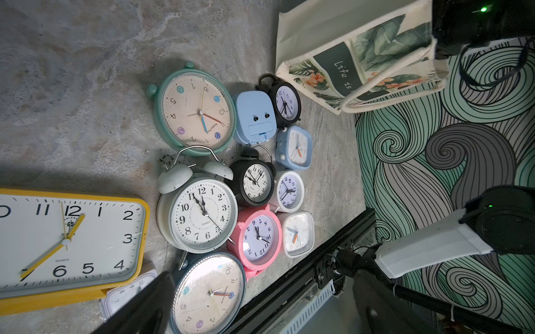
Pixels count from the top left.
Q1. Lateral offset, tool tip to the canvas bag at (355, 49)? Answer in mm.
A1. right: 164mm

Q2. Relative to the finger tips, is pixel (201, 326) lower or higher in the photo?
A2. lower

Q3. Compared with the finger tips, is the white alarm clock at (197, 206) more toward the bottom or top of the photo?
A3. top

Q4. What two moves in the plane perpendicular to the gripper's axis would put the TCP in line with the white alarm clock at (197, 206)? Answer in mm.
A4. left: 97mm; down: 80mm

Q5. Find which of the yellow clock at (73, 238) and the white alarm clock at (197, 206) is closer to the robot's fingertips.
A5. the white alarm clock

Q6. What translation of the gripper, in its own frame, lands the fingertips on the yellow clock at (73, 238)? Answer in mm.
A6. left: 209mm; down: 66mm; forward: 89mm

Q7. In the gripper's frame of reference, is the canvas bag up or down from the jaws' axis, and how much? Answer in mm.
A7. up: 118mm

